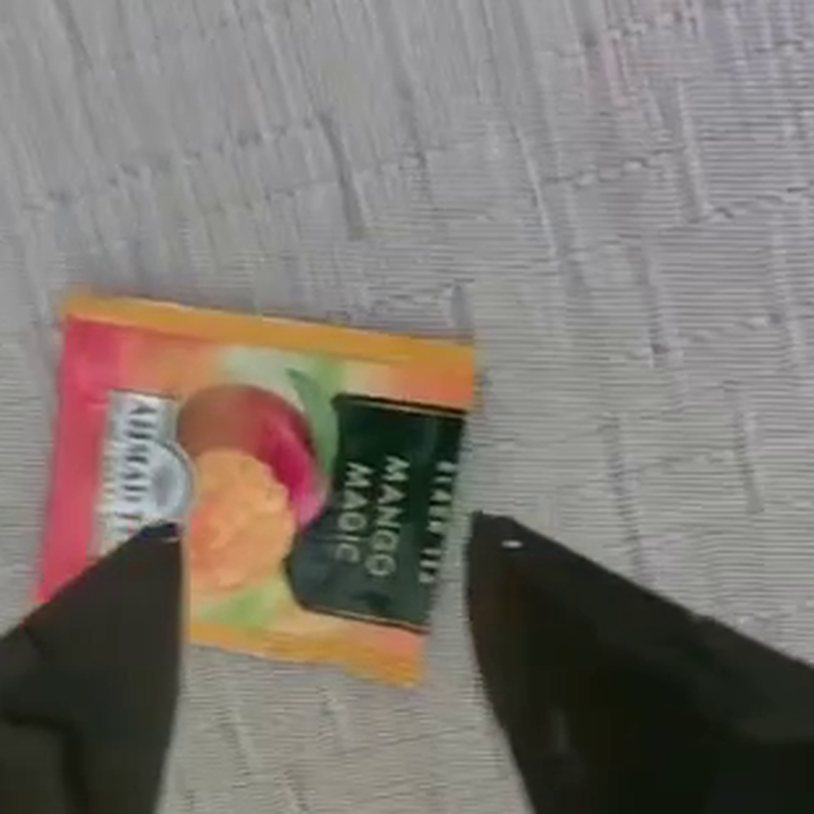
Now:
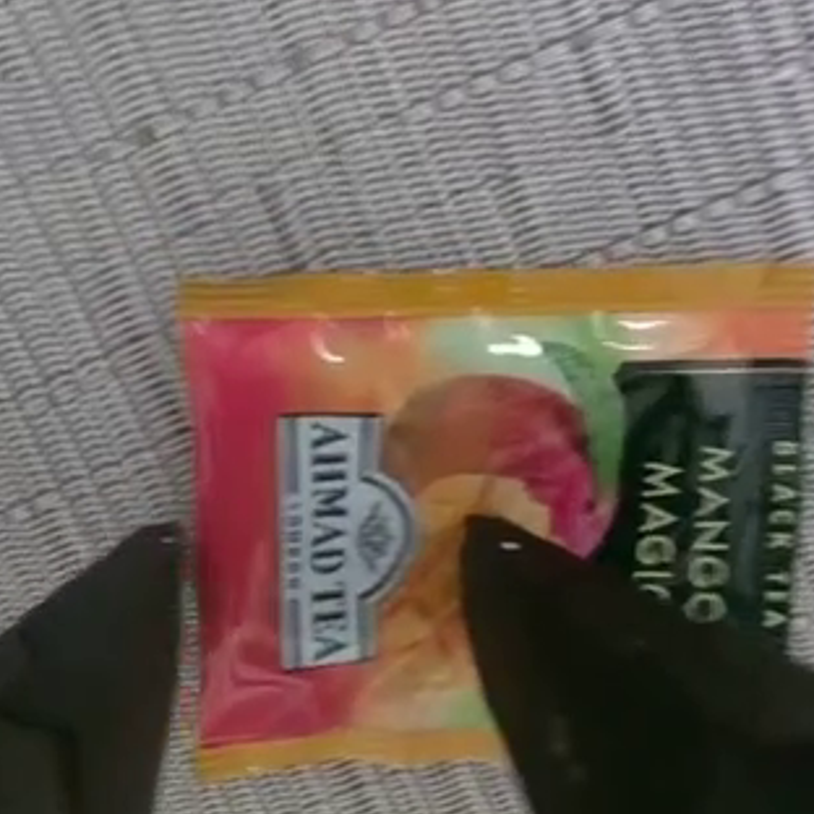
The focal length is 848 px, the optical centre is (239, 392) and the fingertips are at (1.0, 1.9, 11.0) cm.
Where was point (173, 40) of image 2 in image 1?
[88, 143]
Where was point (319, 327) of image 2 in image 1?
[151, 335]
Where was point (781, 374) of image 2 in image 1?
[445, 416]
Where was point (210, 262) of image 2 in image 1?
[91, 283]
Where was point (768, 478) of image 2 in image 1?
[431, 484]
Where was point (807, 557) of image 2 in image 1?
[455, 542]
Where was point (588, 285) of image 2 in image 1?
[328, 336]
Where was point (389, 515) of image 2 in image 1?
[175, 469]
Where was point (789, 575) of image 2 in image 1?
[439, 550]
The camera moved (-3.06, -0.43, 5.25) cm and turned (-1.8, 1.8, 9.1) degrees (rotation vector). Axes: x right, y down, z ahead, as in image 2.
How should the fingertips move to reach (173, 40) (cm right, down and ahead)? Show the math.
Match in image 1: (88, 143)
Lens distortion: small
With the camera's turn undone = (88, 143) rotated by (1.8, -1.8, -9.1) degrees = (19, 142)
Shift in x = 19 - 173 = -154 px
Pixels from centre = 19 - 239 = -220 px
Depth = (focal length × move right - pixels from centre × move ahead) / shift = (848 × (-3.06) - (-220) × 5.25) / (-154) = (-2594.88 - (-1155)) / (-154) = -1439.88 / (-154) = 9.3 cm
Right of the camera = (x - centre x) × depth / focal length = (173 - 239) × 9.3 / 848 = -0.7 cm
Down from the camera = (y - centre y) × depth / focal length = (40 - 392) × 9.3 / 848 = -3.9 cm
Offset = (right, down, depth) - fingertips = (-0.7, -3.9, 9.3) - (1.0, 1.9, 11.0) = (-1.7, -5.8, -1.7) cm
Between the fingers? no
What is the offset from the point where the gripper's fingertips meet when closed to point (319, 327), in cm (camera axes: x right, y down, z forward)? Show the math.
Match in image 1: (151, 335)
Lens distortion: small
With the camera's turn undone = (151, 335) rotated by (1.8, -1.8, -9.1) degrees = (114, 325)
Shift in x = 114 - 319 = -205 px
Pixels from centre = 114 - 239 = -125 px
Depth = (focal length × move right - pixels from centre × move ahead) / shift = (848 × (-3.06) - (-125) × 5.25) / (-205) = (-2594.88 - (-656.25)) / (-205) = -1938.63 / (-205) = 9.5 cm
Right of the camera = (x - centre x) × depth / focal length = (319 - 239) × 9.5 / 848 = 0.9 cm
Down from the camera = (y - centre y) × depth / focal length = (327 - 392) × 9.5 / 848 = -0.7 cm
Offset = (right, down, depth) - fingertips = (0.9, -0.7, 9.5) - (1.0, 1.9, 11.0) = (-0.1, -2.6, -1.5) cm
Between the fingers? no
